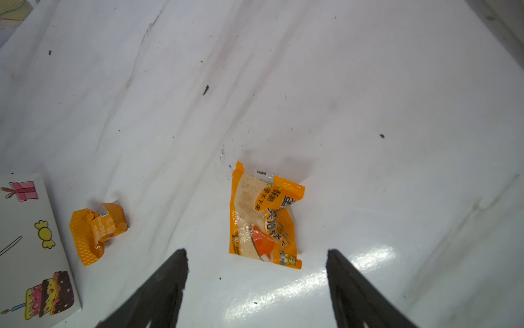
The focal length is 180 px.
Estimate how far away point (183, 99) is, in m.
0.24
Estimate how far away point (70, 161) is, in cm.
29.4
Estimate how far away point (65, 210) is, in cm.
29.0
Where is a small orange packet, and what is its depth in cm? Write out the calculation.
Position in the image: (261, 222)
Opposite edges: (230, 213), (290, 216)
Size in pixels = sqrt((290 - 230)^2 + (216 - 213)^2) = 60 px
Real size: about 6.2 cm
Distance from the camera = focal length * real size / size in pixels = 180 * 6.2 / 60 = 18.6 cm
